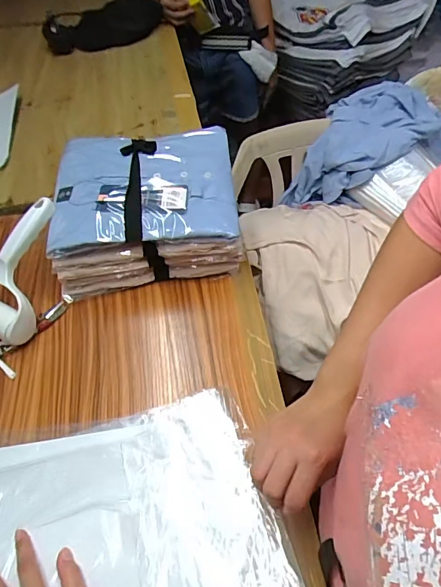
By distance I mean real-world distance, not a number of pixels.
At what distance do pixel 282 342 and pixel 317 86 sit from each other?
1.11m

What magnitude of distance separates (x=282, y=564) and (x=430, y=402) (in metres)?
0.28

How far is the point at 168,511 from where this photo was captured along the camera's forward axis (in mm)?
422

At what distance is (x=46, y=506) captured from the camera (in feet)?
1.41

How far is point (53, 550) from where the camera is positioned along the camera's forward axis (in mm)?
406

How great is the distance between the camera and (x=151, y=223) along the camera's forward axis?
535 millimetres

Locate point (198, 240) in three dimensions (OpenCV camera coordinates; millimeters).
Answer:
(-29, -70, 540)

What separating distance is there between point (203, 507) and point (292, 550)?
0.310 ft

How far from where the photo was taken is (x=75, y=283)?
56.9 centimetres

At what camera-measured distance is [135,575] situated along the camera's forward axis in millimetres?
397

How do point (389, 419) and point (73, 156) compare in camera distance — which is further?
point (73, 156)

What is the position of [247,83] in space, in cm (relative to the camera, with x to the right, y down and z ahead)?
(8.1, -63.8, 125.4)

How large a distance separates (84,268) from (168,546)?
34.7 cm

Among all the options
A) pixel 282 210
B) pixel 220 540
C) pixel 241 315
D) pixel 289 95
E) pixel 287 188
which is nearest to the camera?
pixel 220 540

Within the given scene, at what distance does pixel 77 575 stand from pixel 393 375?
0.36 meters

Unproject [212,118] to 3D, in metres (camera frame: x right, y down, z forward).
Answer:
(-0.025, -0.581, 1.373)

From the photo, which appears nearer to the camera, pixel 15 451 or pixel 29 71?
pixel 15 451

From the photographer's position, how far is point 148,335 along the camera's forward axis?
1.842ft

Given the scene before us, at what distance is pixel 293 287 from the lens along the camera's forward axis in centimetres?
81.5

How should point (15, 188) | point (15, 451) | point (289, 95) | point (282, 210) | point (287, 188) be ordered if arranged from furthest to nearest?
point (289, 95), point (287, 188), point (282, 210), point (15, 188), point (15, 451)

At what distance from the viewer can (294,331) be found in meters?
0.80

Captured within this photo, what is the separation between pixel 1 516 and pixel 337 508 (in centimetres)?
34.1

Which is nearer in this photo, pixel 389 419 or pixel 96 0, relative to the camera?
pixel 389 419
